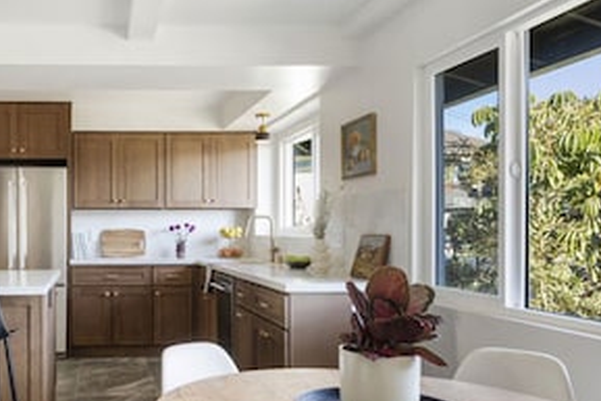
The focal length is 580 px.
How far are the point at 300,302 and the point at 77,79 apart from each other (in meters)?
2.10

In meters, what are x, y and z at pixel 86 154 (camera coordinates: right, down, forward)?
(-2.18, -0.48, 5.63)

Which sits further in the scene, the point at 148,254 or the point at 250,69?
the point at 148,254

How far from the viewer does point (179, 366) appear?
190cm

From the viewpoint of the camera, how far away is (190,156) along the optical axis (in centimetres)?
601

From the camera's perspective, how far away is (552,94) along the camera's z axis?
2.59 metres

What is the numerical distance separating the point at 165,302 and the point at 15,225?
164 centimetres

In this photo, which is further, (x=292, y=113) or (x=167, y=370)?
(x=292, y=113)

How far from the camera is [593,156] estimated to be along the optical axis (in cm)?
237

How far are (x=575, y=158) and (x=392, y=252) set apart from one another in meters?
1.22

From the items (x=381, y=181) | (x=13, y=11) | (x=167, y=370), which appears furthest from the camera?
(x=381, y=181)

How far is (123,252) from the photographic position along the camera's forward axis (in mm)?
5886

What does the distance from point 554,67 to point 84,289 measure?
14.1 ft

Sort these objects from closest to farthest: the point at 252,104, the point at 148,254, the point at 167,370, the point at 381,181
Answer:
the point at 167,370
the point at 381,181
the point at 252,104
the point at 148,254

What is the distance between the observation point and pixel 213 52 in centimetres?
370

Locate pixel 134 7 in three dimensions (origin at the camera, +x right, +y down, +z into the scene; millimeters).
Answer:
(-882, -1014, 3003)

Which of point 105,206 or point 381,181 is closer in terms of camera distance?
point 381,181

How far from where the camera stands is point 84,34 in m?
3.45

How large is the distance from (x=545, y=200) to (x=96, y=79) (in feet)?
8.98

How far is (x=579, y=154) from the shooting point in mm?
2430

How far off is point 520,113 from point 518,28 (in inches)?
13.5

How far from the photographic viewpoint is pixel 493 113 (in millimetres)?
2873

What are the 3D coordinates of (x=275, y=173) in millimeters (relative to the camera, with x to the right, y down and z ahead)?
(-314, -277, 6316)
